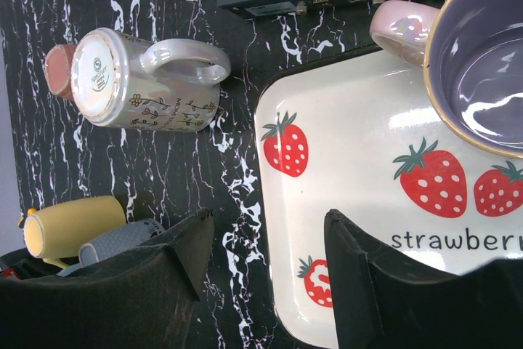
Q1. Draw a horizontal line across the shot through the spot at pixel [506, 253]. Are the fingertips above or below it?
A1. above

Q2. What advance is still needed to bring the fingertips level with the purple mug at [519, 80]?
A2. about 99mm

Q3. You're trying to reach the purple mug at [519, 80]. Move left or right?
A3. right

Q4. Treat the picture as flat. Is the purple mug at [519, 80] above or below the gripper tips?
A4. above

